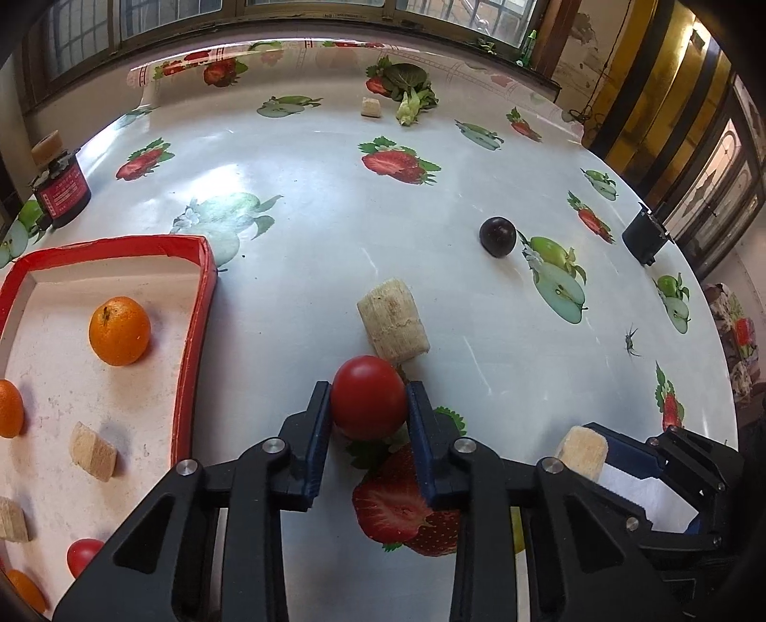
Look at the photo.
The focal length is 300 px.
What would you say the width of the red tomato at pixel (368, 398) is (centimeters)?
2.9cm
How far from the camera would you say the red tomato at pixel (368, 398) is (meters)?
0.104m
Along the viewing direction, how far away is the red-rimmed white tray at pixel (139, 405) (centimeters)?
10.8cm
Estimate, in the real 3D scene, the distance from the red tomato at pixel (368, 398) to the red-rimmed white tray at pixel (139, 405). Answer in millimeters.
113mm
